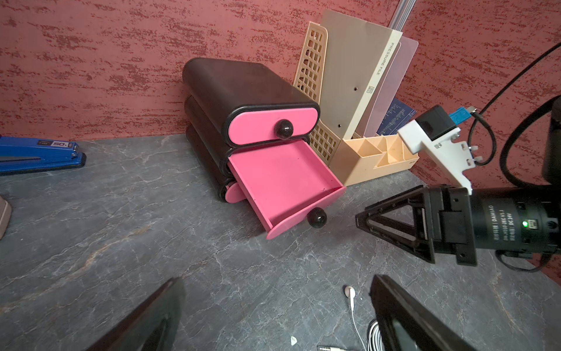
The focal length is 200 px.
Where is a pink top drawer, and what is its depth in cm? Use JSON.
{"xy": [252, 126], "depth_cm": 29.3}
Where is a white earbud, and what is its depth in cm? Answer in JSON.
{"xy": [349, 290], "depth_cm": 30.6}
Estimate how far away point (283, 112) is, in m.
0.312
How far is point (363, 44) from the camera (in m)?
0.409
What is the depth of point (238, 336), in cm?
23.9
